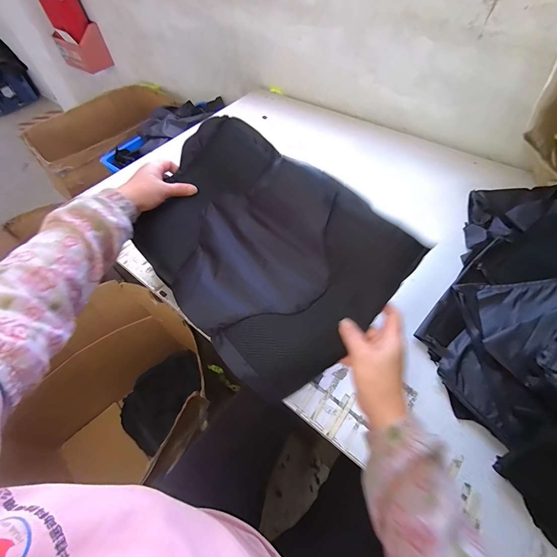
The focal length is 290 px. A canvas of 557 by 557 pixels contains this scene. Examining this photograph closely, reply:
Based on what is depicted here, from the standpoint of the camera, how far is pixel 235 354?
0.38m

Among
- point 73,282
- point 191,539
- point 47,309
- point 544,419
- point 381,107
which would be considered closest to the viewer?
point 191,539

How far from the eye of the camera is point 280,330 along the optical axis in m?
0.38

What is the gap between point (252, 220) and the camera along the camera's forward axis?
1.438 ft

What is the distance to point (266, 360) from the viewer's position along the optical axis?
0.37 metres

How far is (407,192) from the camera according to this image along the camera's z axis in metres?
0.81

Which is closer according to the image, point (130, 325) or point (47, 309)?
point (47, 309)

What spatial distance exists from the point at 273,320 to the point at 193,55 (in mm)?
1795

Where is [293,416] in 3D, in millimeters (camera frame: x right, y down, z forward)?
(29, 272, 571)

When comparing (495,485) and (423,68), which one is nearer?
(495,485)

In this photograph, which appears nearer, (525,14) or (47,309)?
(47,309)

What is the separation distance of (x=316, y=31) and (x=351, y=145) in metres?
0.39

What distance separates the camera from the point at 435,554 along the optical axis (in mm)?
237

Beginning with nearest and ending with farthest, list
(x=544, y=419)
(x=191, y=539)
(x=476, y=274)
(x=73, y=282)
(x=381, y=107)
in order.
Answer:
1. (x=191, y=539)
2. (x=73, y=282)
3. (x=544, y=419)
4. (x=476, y=274)
5. (x=381, y=107)

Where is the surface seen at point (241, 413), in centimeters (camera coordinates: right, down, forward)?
(-7.4, 27.0, 57.8)

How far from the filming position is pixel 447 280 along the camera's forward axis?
595 mm

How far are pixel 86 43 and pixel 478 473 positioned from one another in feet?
7.75

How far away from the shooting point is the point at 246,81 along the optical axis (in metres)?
1.24

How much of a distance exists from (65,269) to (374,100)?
996mm

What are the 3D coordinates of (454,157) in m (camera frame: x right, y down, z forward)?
(0.511, -0.351, 0.843)

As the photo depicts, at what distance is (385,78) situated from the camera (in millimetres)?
858

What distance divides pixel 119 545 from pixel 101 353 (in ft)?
3.14

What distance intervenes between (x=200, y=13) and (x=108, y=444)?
1932mm
